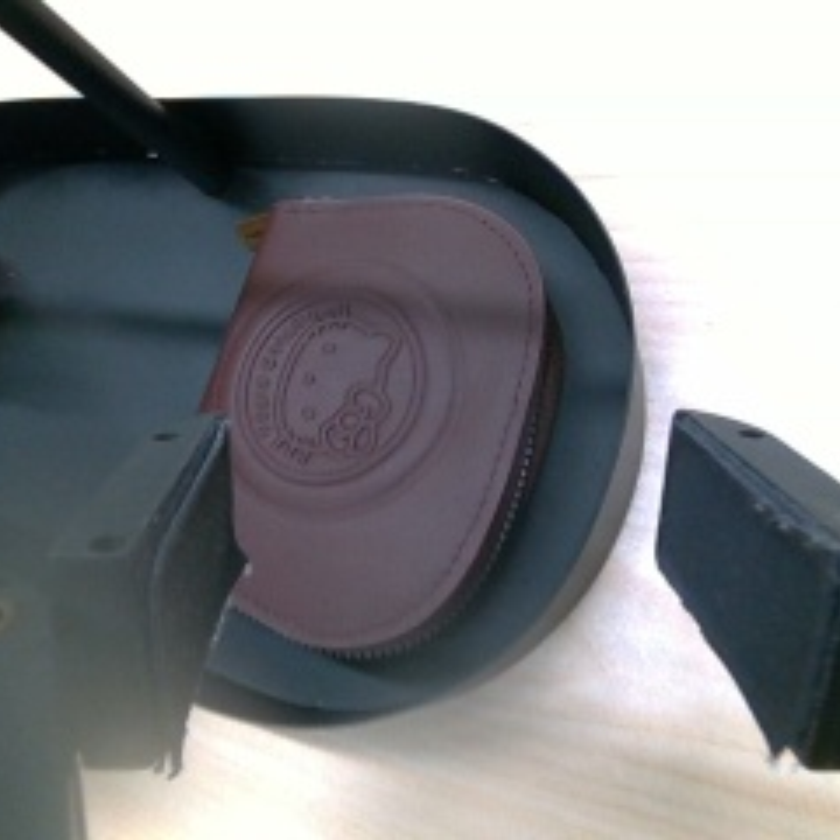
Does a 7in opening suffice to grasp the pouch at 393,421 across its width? Yes
